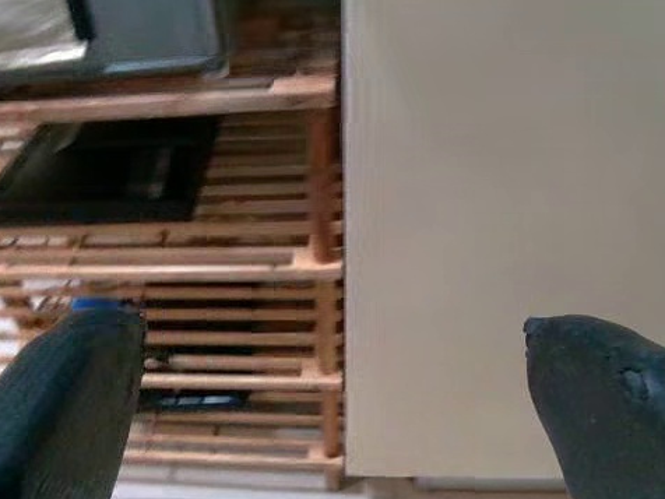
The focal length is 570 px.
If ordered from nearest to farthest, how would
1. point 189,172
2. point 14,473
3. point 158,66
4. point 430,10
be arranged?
point 14,473 < point 430,10 < point 158,66 < point 189,172

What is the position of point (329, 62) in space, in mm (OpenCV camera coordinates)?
(-4, -149, 459)

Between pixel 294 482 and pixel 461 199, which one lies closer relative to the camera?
pixel 461 199

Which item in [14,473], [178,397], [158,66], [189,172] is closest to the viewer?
[14,473]

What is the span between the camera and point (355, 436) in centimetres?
72.2

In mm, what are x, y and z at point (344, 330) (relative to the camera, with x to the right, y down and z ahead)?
(11, 84, 586)

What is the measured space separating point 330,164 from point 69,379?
0.424 m

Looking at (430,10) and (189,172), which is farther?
(189,172)

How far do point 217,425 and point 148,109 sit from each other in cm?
56.3

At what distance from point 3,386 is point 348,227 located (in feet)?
1.409

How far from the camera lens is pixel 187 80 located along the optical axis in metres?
0.451

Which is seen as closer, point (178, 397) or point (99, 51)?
point (99, 51)

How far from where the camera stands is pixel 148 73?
1.457 feet

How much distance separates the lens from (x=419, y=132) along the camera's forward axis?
0.423 meters

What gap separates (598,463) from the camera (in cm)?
8.1

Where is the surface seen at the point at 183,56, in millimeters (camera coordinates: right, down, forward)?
(-117, -150, 439)

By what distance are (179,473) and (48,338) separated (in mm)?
865

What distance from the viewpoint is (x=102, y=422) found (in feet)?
0.252

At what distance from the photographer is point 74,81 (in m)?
0.448

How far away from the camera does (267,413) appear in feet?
2.778

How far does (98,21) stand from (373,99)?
0.213 m

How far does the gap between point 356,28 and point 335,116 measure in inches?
3.56

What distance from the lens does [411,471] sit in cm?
76.6
